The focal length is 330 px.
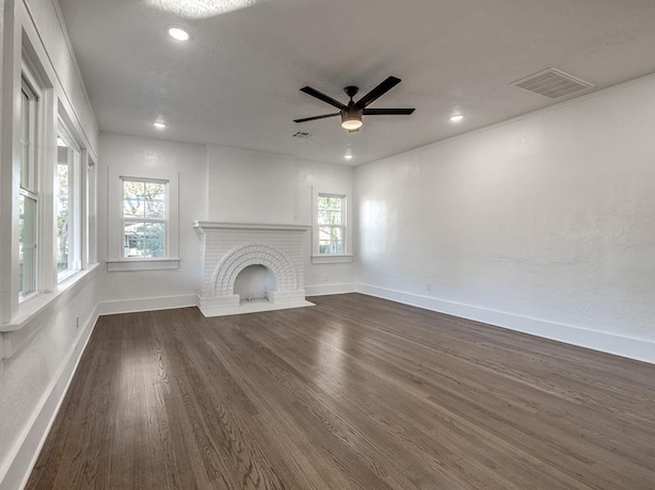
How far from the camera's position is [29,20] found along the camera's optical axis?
163 centimetres

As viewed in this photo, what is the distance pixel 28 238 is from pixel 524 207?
4878 millimetres

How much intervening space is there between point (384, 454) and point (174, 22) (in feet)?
10.4

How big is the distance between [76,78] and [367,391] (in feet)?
12.2

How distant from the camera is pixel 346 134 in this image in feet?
16.0

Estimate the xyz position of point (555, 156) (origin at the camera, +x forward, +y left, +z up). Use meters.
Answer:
(3.81, -2.68, 1.05)

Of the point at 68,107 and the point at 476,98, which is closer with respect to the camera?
the point at 68,107

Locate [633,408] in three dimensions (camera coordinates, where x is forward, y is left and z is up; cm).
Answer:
(234, -219, -117)

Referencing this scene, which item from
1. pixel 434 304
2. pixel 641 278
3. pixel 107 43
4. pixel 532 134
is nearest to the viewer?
pixel 107 43

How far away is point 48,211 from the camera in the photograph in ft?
7.01

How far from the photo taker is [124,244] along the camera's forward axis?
5.06 meters

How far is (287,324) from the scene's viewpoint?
4.50 metres

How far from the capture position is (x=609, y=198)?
11.2 ft

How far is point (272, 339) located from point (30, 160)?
8.96ft

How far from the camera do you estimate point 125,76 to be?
3119 mm

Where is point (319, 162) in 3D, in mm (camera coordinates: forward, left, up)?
(6700, 164, 1710)

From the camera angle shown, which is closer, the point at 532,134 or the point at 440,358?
the point at 440,358

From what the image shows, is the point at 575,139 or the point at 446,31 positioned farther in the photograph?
the point at 575,139

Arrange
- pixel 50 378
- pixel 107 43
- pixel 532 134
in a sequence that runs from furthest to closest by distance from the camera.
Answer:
pixel 532 134 > pixel 107 43 > pixel 50 378

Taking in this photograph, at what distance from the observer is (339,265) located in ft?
23.1

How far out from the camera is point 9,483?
55.0 inches

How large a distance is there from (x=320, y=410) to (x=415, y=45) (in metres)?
2.89

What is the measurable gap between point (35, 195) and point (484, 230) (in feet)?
15.8
